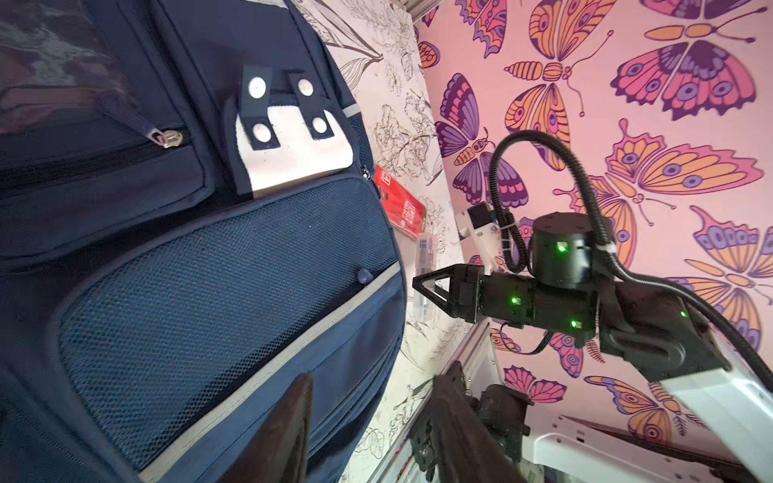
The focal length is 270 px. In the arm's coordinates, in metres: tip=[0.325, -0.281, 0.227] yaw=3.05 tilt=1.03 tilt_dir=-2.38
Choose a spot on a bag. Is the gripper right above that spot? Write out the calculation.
Bag: at (181, 292)
Where the gripper would land: (229, 354)
Offset right in the picture ≈ -0.030 m
Offset up in the picture ≈ 0.035 m
Picture right, in the arm's axes = (cos(yaw), sin(yaw)) = (cos(3.05), sin(3.05)) = (-0.996, 0.091)
Picture up, in the arm's axes = (-sin(yaw), cos(yaw)) = (-0.091, -0.996)
Move = offset right × picture right + offset up × picture up = -0.030 × (-0.996, 0.091) + 0.035 × (-0.091, -0.996) = (0.027, -0.038) m
New position = tip + move = (0.325, -0.281) + (0.027, -0.038) = (0.352, -0.319) m
Distance to move = √(0.027² + (-0.038)²) = 0.047 m
Lined up (within 0.02 m)? 0.047 ≥ 0.02, so no
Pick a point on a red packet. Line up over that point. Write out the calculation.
Red packet: at (406, 213)
Where the gripper would land: (229, 354)
Offset right in the picture ≈ 0.322 m
Offset up in the picture ≈ 0.180 m
Picture right, in the arm's axes = (cos(yaw), sin(yaw)) = (cos(3.05), sin(3.05)) = (-0.996, 0.091)
Picture up, in the arm's axes = (-sin(yaw), cos(yaw)) = (-0.091, -0.996)
Move = offset right × picture right + offset up × picture up = 0.322 × (-0.996, 0.091) + 0.180 × (-0.091, -0.996) = (-0.337, -0.150) m
New position = tip + move = (0.325, -0.281) + (-0.337, -0.150) = (-0.012, -0.431) m
Distance to move = √((-0.337)² + (-0.150)²) = 0.369 m
Lined up before moving (within 0.02 m)? 0.369 ≥ 0.02, so no
